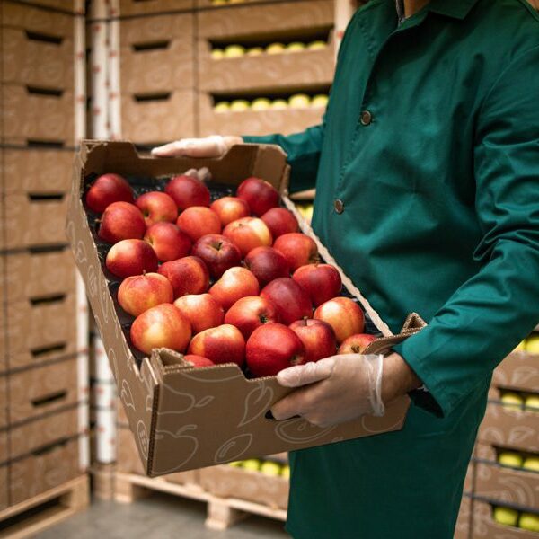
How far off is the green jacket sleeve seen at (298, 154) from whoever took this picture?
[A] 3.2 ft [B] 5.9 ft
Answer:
B
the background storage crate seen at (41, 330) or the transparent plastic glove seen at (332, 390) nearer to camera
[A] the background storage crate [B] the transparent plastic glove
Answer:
B
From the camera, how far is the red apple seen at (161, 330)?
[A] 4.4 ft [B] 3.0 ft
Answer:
A
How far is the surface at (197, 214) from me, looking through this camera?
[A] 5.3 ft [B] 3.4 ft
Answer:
A
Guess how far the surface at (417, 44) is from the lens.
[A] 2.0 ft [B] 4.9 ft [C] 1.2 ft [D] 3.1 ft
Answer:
B
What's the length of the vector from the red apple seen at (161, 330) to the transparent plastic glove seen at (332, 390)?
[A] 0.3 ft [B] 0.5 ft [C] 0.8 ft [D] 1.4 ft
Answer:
C
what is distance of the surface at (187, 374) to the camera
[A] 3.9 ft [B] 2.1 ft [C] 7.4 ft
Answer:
A
